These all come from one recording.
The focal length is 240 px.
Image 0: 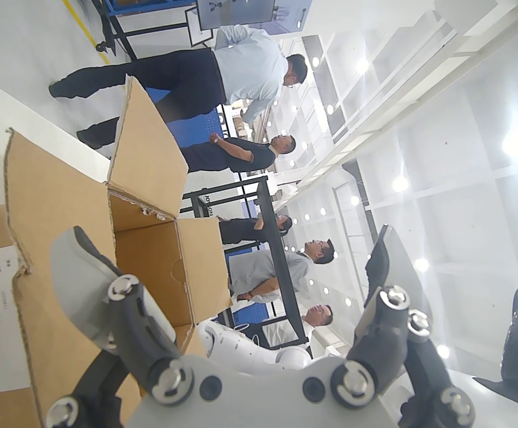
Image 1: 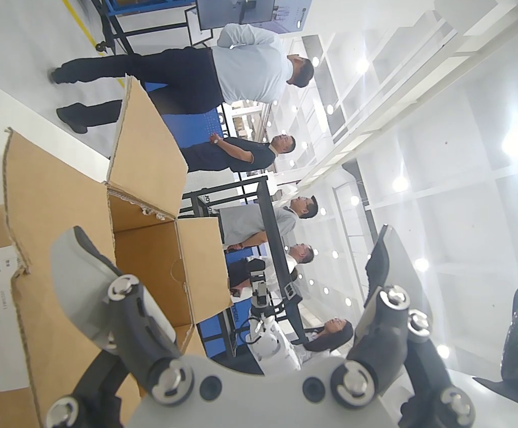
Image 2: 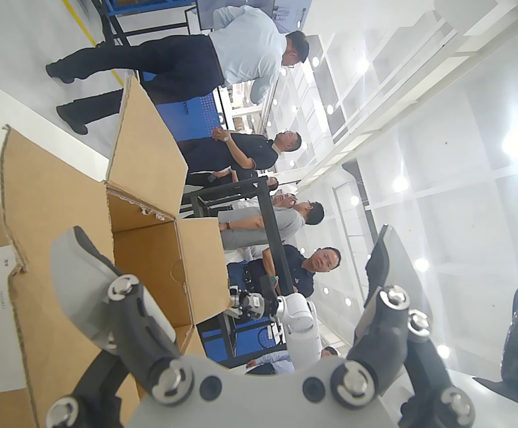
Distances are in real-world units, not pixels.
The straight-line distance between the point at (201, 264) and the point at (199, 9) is 2.78 m.
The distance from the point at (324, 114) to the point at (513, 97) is 3.41 m.
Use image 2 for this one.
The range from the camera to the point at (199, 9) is 2.31 m.
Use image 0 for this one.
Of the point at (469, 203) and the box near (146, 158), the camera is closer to the box near (146, 158).
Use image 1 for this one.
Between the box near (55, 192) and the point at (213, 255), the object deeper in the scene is the point at (213, 255).
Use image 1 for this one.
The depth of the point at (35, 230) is 0.16 m.
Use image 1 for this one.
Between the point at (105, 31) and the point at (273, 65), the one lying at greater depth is the point at (105, 31).
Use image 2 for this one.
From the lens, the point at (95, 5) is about 2.13 m away.
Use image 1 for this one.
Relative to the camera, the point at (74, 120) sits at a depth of 1.47 m.
